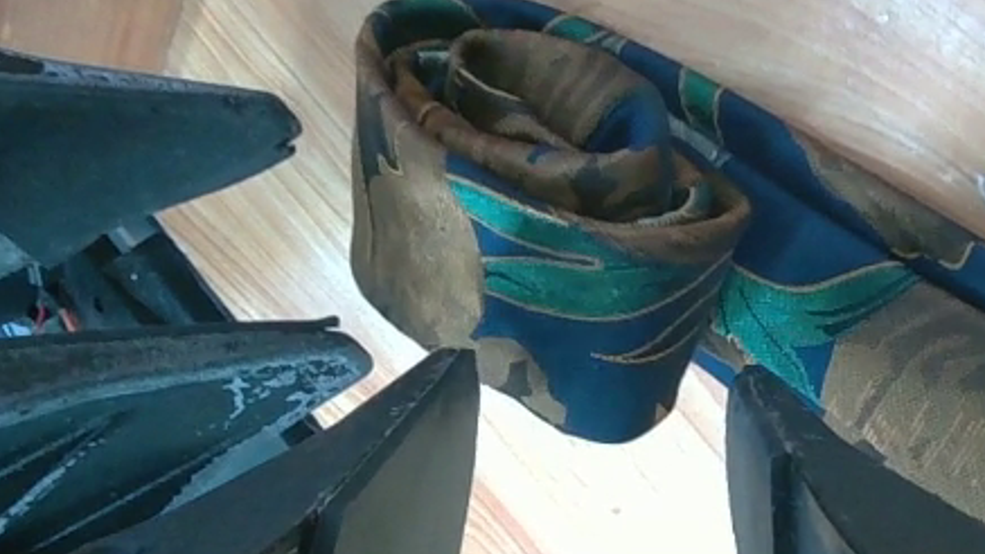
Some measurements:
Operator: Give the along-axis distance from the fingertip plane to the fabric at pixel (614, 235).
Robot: 0.4 inches.
